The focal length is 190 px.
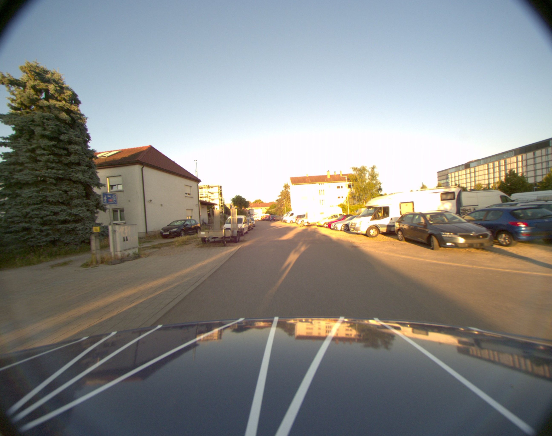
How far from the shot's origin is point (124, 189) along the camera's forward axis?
15263 mm

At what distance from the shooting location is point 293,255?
26.7 feet

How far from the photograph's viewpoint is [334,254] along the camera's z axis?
7827mm

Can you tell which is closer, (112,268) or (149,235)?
(112,268)

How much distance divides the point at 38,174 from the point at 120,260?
7.17 m

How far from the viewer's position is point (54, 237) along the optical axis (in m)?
10.1

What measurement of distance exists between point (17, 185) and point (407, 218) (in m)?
19.2

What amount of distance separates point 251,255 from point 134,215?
39.6ft

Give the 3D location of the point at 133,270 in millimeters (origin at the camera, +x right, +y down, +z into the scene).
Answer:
(-4988, 1765, 6741)

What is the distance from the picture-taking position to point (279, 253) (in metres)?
8.73

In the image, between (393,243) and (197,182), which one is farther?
(197,182)

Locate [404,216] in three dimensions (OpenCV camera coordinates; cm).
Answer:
(635, -17, 967)

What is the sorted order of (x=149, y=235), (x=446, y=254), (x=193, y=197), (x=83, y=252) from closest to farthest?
(x=446, y=254) → (x=83, y=252) → (x=149, y=235) → (x=193, y=197)

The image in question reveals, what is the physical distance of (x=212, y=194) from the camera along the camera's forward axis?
62517 mm

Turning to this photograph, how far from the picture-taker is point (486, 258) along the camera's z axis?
20.3 ft

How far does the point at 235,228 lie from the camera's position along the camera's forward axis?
1407 cm

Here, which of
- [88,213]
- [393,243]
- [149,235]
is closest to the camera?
[393,243]

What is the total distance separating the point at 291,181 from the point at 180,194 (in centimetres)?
3842

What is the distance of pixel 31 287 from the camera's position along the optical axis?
551cm

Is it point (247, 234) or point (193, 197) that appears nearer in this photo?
point (247, 234)

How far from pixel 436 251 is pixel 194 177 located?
2303 cm

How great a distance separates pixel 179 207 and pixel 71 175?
9150 millimetres

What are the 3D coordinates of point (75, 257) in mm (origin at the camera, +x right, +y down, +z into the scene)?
(-10381, 1894, 9962)
